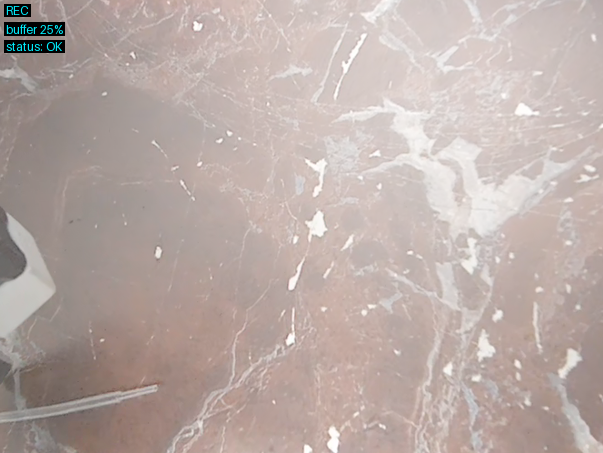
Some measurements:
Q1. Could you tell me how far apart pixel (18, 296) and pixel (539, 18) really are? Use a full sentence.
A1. Pixel (18, 296) and pixel (539, 18) are 223 mm apart.

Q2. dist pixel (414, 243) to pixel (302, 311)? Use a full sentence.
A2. Pixel (414, 243) and pixel (302, 311) sit about 54 mm from each other.

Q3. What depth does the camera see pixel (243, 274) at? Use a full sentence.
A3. Pixel (243, 274) is at a depth of 279 mm.

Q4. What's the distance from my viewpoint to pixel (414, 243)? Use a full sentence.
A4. Pixel (414, 243) is at a depth of 251 mm.

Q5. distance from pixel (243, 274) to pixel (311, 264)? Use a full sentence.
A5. distance from pixel (243, 274) to pixel (311, 264) is roughly 33 mm

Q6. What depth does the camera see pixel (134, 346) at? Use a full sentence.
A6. Pixel (134, 346) sits 294 mm from the camera.

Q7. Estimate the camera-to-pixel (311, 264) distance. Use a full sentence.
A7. The distance between the lens and pixel (311, 264) is 267 mm.

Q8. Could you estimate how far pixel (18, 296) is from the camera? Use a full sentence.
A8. The estimated depth of pixel (18, 296) from the camera is 213 mm.

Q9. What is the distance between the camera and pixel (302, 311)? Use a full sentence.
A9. Pixel (302, 311) has a depth from the camera of 264 mm.

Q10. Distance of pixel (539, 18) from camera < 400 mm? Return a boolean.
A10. true

